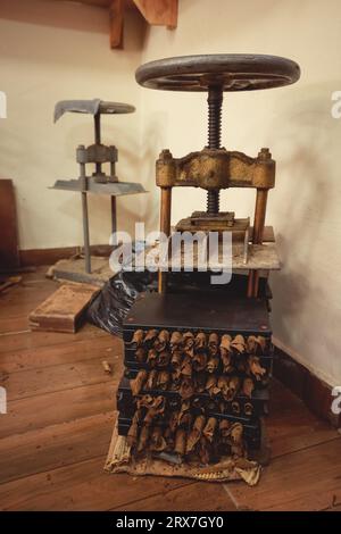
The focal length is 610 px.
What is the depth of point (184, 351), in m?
1.453
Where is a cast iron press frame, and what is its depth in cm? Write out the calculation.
Position in the image: (216, 157)
Edges: (214, 55), (248, 295)
Apparent size = √((248 - 214)² + (295 - 55)²) = 242 px
Real size ≈ 60.0 cm
Depth = focal length · real size / apparent size = 610 · 60.0 / 242 = 151.2 cm
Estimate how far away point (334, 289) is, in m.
1.645
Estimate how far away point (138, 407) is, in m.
1.502
